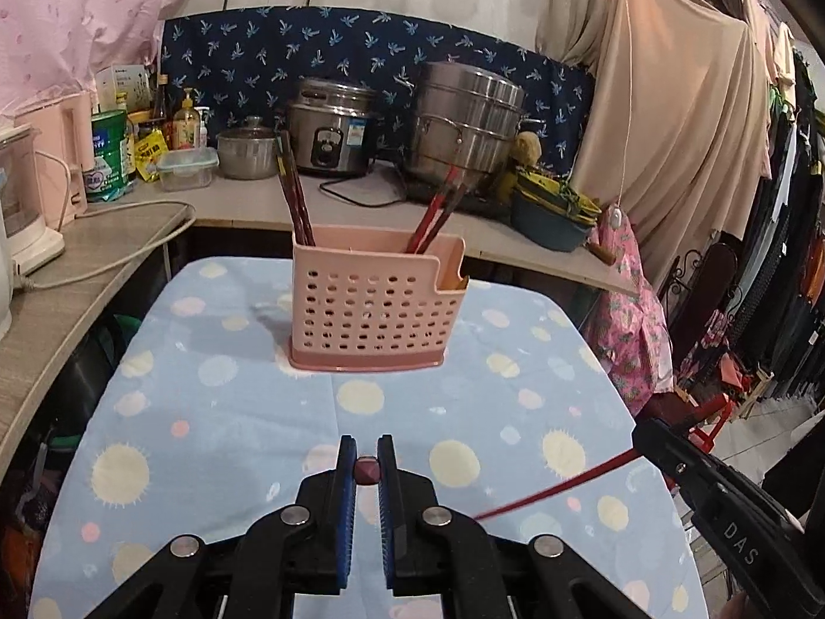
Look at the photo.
Operator: So how far away from us is the pink perforated utensil basket in this picture?
Robot: 14.1 inches
Operator: What does the pink perforated utensil basket measure across?
Robot: 7.1 inches
Operator: Compute the norm of the vector from the pink perforated utensil basket at pixel 373,308 to the small pot at pixel 246,148.
Robot: 25.1 inches
